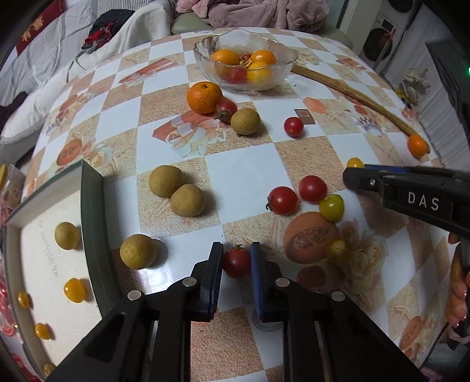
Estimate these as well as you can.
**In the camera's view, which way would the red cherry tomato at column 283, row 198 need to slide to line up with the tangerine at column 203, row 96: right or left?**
Left

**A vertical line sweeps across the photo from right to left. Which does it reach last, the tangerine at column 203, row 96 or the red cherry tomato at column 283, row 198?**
The tangerine

